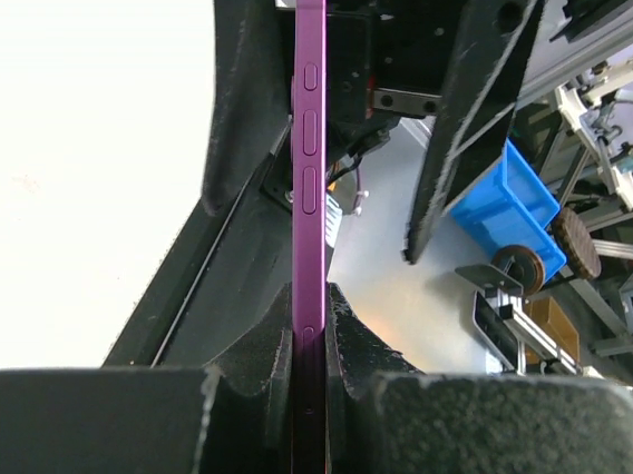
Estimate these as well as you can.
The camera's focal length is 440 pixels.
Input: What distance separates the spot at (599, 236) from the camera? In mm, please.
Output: 2903 mm
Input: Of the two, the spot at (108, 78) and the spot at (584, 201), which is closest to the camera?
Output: the spot at (108, 78)
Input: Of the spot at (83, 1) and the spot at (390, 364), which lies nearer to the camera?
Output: the spot at (390, 364)
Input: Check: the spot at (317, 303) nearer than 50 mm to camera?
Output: no
